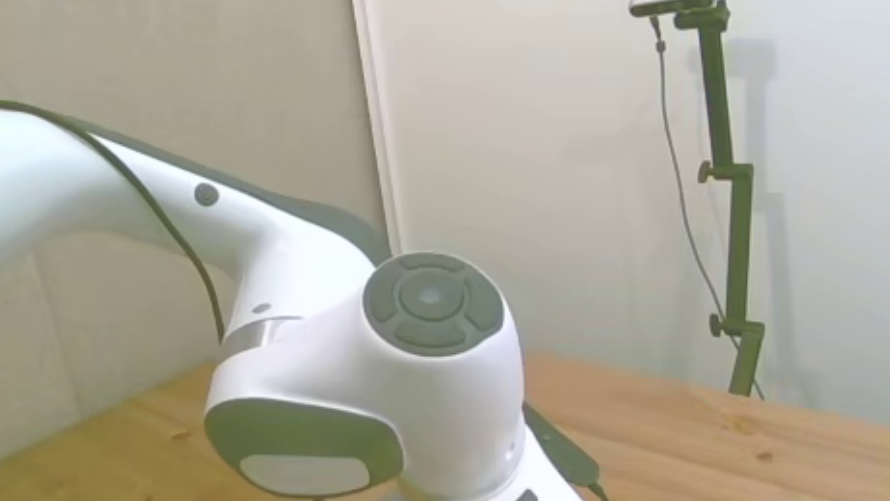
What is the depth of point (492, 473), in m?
0.438
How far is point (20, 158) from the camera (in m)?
0.362
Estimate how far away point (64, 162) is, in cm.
38.4
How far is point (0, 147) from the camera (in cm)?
35.7
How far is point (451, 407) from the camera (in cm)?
38.2
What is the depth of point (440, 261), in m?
0.402
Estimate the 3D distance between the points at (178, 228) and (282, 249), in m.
0.062
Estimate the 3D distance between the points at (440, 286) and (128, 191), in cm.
18.4
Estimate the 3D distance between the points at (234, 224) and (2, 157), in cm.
13.5
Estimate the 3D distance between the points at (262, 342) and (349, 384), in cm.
6.0
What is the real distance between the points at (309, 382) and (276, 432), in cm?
3.0
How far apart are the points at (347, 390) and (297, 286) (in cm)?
8.1
